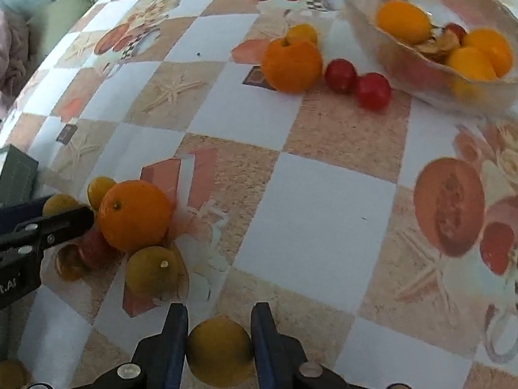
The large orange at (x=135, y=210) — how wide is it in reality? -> 3.8 cm
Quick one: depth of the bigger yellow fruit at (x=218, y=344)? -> 10.4 cm
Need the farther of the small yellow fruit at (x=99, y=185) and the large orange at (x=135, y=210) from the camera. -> the small yellow fruit
